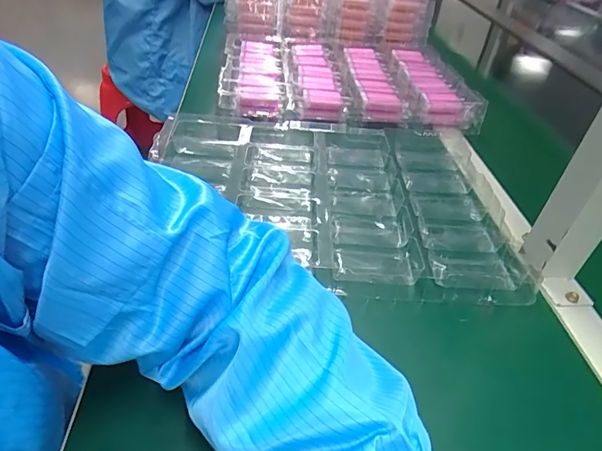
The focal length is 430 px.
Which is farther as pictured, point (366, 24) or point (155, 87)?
point (155, 87)

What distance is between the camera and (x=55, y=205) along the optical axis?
0.206 m

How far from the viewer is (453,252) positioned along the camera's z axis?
0.451 m

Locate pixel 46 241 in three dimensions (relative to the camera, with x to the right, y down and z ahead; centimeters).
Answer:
(-12.6, 0.8, 21.1)

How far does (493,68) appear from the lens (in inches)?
99.75

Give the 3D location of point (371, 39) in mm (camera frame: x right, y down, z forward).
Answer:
(147, -387, 883)

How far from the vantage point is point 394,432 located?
0.209 m

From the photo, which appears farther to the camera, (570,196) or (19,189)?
(570,196)

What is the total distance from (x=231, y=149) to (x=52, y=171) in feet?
1.233

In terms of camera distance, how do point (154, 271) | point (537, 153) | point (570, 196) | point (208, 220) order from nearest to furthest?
point (154, 271), point (208, 220), point (570, 196), point (537, 153)

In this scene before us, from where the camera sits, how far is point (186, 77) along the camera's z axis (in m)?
1.402

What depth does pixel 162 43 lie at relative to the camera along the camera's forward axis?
1.375 m

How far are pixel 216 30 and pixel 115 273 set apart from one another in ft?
2.960

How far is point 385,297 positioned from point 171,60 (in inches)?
50.64

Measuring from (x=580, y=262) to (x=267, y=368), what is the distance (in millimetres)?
341

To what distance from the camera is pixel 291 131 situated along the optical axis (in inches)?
23.75

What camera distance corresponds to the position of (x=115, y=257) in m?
0.222

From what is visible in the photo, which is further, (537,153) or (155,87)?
(155,87)

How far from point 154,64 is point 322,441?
1422 mm

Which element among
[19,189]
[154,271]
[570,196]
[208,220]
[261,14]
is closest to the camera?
[19,189]

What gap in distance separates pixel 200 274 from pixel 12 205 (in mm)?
100

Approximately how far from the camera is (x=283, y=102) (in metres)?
0.655

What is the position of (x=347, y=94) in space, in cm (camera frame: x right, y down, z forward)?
(7.3, -20.8, 67.4)
